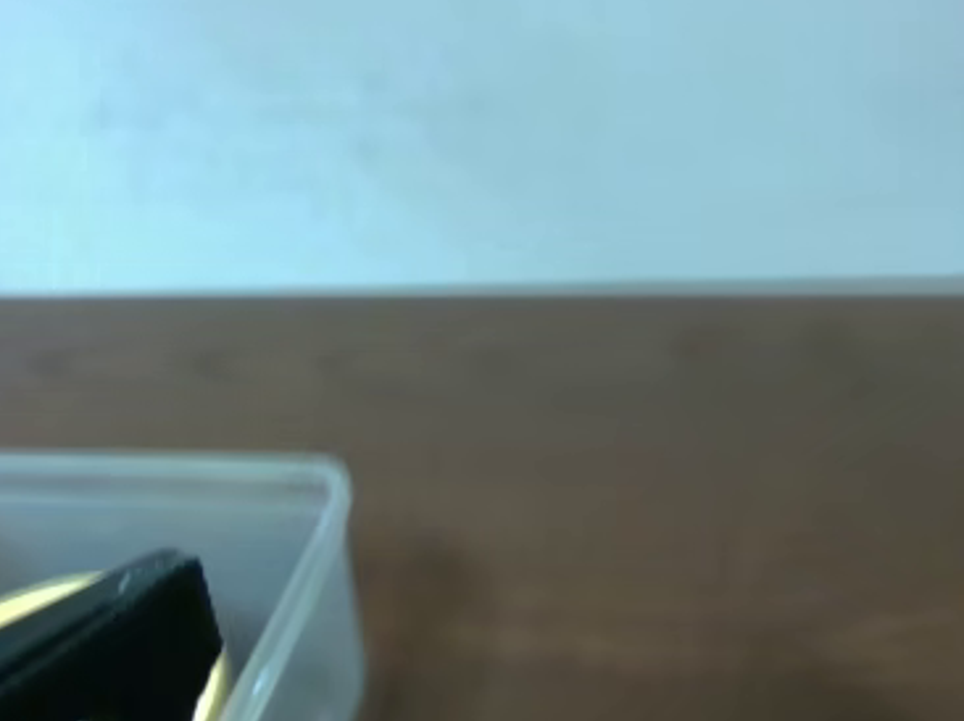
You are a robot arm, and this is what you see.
Compared with the fingertips, the container at (46, 514) sits off to the side by 21.0cm to the left.
The along-axis distance from the fingertips to the container at (46, 514) works out to 18.3cm.
